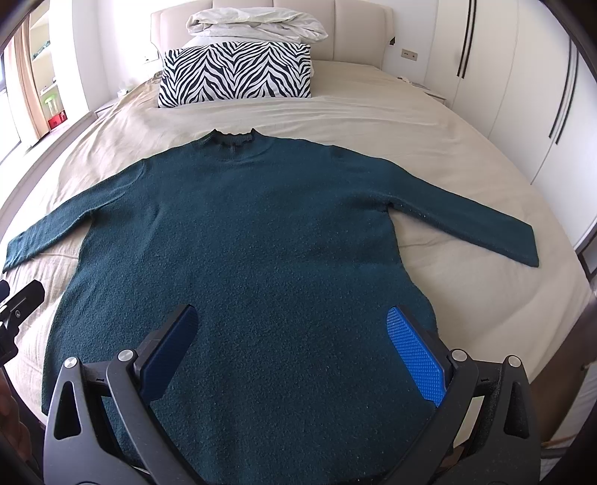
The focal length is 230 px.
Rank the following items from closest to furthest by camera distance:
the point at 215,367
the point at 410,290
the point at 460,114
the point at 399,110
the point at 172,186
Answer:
the point at 215,367
the point at 410,290
the point at 172,186
the point at 399,110
the point at 460,114

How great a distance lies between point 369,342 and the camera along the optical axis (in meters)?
0.178

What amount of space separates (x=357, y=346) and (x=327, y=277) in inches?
2.82

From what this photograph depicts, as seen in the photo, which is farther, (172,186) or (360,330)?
(172,186)

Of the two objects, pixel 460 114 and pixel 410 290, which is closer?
pixel 410 290

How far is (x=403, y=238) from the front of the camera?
276 millimetres

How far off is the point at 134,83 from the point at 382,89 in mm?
2030

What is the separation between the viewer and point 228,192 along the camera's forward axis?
0.286m

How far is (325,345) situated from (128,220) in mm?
272

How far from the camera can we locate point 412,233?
0.283m

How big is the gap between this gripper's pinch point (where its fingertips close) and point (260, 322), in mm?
68

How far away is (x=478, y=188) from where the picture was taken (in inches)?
16.91

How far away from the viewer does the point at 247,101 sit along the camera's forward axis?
667 mm

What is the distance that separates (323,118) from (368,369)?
0.619 meters

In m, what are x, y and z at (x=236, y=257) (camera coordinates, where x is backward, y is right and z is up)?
(-0.223, -0.055, -0.014)

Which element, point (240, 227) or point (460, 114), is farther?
point (460, 114)

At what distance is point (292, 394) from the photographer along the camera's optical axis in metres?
0.148

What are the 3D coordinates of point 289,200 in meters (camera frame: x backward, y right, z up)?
(-0.284, -0.003, 0.053)

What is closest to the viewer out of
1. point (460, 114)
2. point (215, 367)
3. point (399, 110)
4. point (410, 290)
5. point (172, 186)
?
point (215, 367)

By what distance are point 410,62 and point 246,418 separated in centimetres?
262.4

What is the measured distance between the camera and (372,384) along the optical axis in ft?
0.507

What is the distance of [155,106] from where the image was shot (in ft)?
2.241

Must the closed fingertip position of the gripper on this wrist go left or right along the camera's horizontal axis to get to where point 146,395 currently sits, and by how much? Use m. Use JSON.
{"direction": "left", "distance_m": 0.050}

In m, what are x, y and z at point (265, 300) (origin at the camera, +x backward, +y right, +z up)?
(-0.197, -0.023, -0.050)

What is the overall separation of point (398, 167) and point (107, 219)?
1.547ft

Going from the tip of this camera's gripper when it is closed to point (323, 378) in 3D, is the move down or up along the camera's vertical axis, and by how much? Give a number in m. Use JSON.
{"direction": "down", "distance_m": 0.070}

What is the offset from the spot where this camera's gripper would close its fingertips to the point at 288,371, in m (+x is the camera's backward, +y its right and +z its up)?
(-0.031, -0.004, -0.064)
